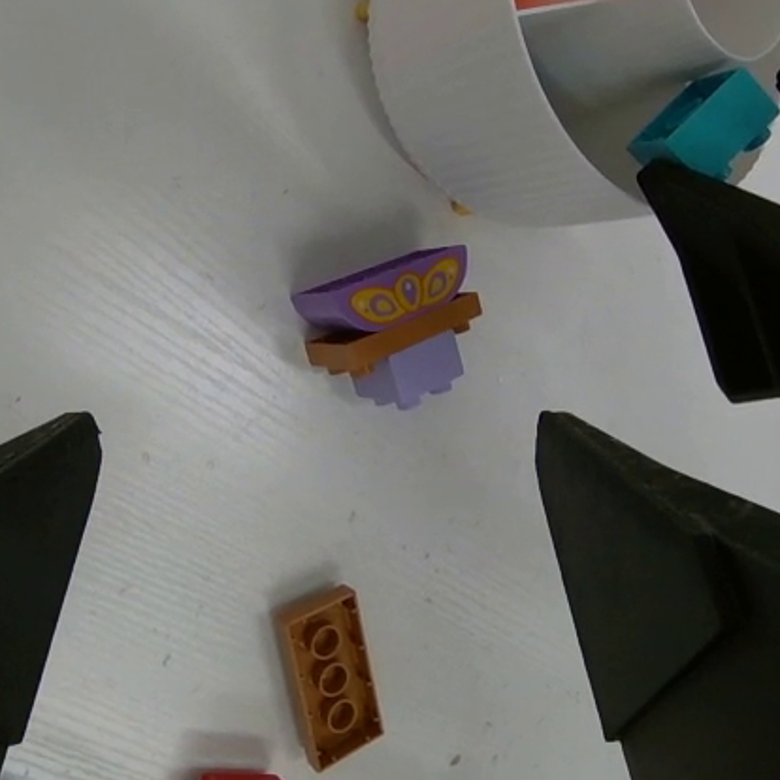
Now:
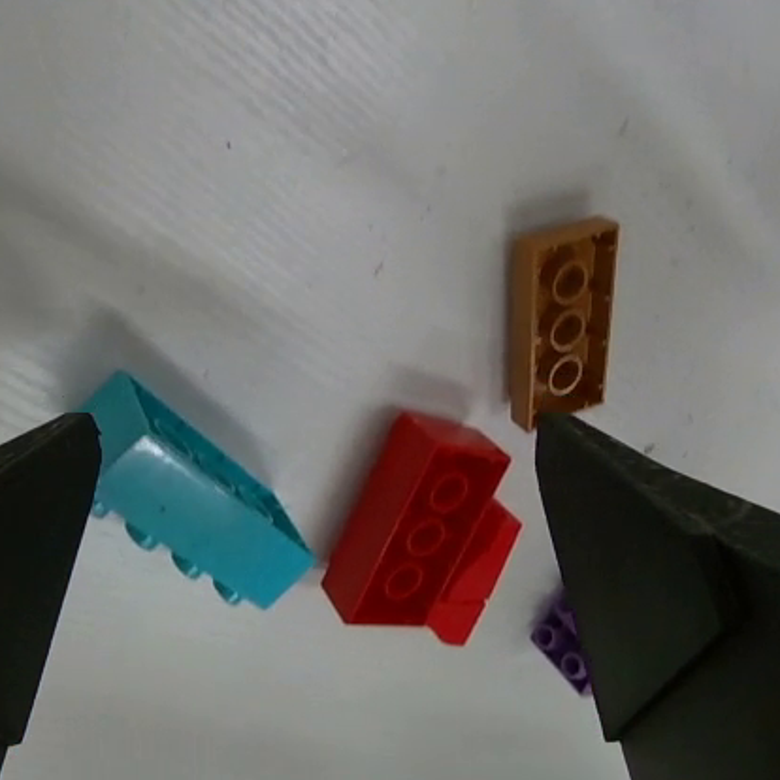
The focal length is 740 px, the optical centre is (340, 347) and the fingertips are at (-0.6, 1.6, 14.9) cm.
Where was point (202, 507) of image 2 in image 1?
out of view
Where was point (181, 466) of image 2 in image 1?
out of view
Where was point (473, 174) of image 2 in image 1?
[233, 573]
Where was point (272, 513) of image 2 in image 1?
out of view
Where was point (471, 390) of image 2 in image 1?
[270, 740]
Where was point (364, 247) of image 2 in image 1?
[152, 646]
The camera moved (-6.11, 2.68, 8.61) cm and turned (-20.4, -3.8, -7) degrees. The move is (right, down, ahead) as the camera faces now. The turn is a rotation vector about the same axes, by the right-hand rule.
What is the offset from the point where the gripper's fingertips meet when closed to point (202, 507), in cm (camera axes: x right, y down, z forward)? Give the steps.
In image 1: out of view, so can't triangulate
Estimated depth ≈ 16.9 cm
Right of the camera = (x - centre x) · depth / focal length = (202 - 340) · 16.9 / 740 = -3.2 cm
Down from the camera = (y - centre y) · depth / focal length = (507 - 347) · 16.9 / 740 = 3.7 cm
Offset = (right, down, depth) - fingertips = (-3.2, 3.7, 16.9) - (-0.6, 1.6, 14.9) = (-2.6, 2.1, 2.0) cm
Between the fingers? no
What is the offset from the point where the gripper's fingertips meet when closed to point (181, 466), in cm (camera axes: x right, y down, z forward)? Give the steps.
In image 1: out of view, so can't triangulate
Estimated depth ≈ 16.3 cm
Right of the camera = (x - centre x) · depth / focal length = (181 - 340) · 16.3 / 740 = -3.5 cm
Down from the camera = (y - centre y) · depth / focal length = (466 - 347) · 16.3 / 740 = 2.6 cm
Offset = (right, down, depth) - fingertips = (-3.5, 2.6, 16.3) - (-0.6, 1.6, 14.9) = (-2.9, 1.0, 1.4) cm
Between the fingers? maybe
